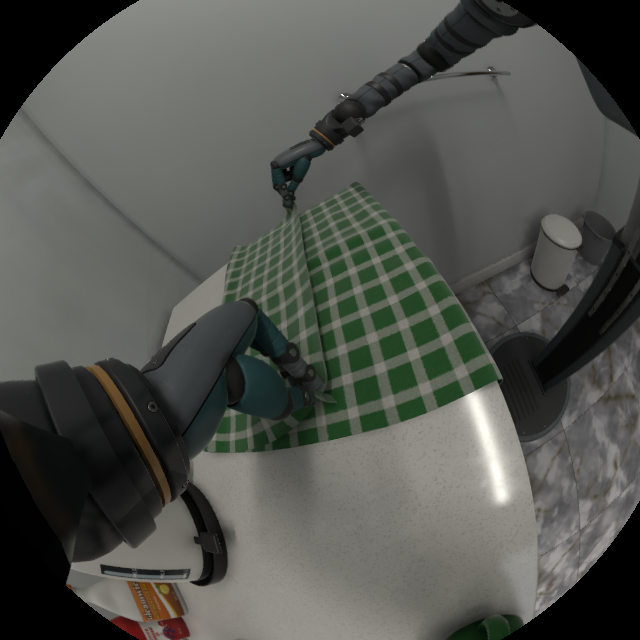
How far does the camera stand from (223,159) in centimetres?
46.8

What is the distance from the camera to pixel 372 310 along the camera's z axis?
0.233 m

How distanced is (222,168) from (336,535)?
0.779 m

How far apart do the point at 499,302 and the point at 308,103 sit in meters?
1.242

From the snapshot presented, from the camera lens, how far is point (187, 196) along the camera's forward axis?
52.5 cm

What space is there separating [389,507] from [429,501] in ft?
0.108

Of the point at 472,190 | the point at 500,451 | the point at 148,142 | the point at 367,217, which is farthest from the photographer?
the point at 472,190

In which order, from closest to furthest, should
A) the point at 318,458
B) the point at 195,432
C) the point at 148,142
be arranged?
the point at 195,432, the point at 318,458, the point at 148,142

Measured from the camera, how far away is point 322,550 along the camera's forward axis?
124 mm

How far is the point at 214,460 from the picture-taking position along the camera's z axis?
232 mm

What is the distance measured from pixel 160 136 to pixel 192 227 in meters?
0.334

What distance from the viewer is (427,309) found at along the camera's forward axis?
0.200 metres

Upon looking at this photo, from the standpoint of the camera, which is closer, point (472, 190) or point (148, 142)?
point (148, 142)

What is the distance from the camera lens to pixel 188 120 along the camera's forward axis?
0.344m

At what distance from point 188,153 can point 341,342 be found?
2.165ft

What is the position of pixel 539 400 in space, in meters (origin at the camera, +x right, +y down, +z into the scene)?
(0.805, 0.295, 0.485)

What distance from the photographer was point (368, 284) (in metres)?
0.253

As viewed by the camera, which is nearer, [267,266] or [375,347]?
[375,347]

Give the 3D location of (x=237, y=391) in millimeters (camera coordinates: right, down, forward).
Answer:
(-36, 31, 89)

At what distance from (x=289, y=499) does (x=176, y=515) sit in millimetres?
153

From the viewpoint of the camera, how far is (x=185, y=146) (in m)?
0.402

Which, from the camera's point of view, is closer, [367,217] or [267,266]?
[367,217]

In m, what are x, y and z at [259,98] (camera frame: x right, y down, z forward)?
(-0.155, -0.569, 0.349)
